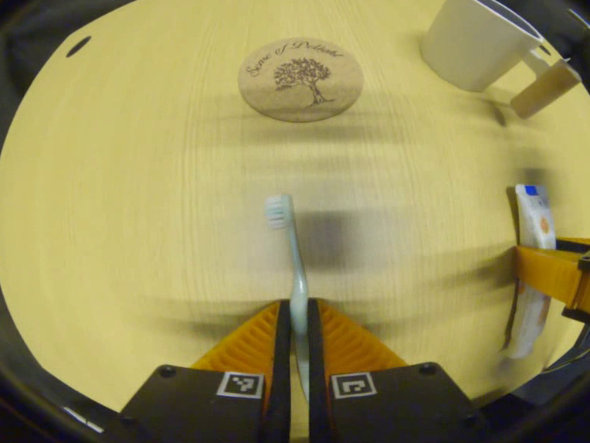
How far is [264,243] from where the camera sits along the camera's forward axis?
0.527 ft

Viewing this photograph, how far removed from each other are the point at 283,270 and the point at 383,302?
0.242 feet

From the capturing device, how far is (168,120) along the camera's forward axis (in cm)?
16.7

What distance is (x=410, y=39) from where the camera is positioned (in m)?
0.168

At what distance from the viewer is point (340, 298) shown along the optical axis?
156 millimetres

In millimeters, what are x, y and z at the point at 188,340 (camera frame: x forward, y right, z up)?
(157, -81, -105)

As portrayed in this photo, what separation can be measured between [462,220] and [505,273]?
0.253 ft

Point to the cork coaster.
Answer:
[301, 78]

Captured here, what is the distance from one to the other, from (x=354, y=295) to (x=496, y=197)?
154mm

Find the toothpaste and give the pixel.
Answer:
(535, 219)

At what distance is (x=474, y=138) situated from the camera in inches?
6.44

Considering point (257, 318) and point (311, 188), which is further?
point (311, 188)

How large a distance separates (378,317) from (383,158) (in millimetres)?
128

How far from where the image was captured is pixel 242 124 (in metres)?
0.167

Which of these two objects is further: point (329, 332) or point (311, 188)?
point (311, 188)

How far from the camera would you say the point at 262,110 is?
16.5 centimetres

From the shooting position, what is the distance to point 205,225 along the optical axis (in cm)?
16.3

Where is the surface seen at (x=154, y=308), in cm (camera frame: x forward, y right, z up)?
(16.0, -10.9, -7.8)

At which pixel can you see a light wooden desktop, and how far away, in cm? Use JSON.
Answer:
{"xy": [138, 176], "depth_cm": 16.5}

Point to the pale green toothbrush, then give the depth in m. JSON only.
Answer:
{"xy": [300, 287], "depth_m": 0.147}

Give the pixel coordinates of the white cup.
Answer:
(474, 39)
